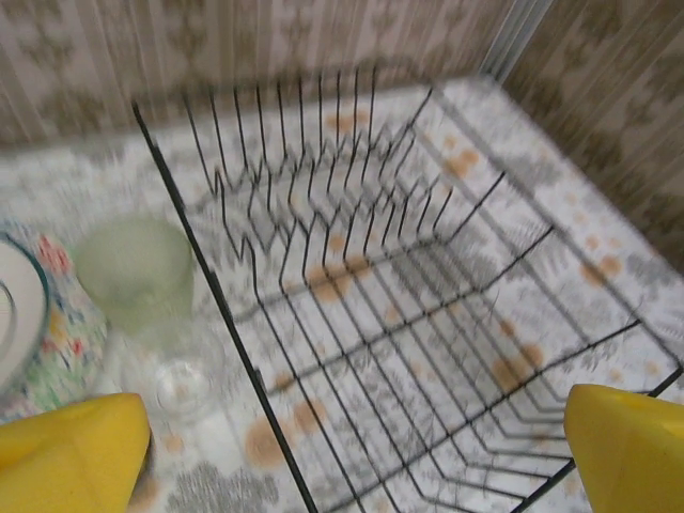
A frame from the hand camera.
Please report the left/right offset of the white plate located at (25, 294) from the gripper. Give it in mm. Answer in JSON. Positive means right.
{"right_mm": -281}
What depth does the camera see the floral plate located at (62, 369) at? Give it in mm. Answer in JSON.
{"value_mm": 344}
Left or right: where is the floral plate located at (62, 369) relative to the jaws? Answer in JSON.
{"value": "left"}
How far should I advance the hand so its fingertips are level with the white plate located at (25, 294)? Give it in mm. Answer in JSON.
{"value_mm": 237}
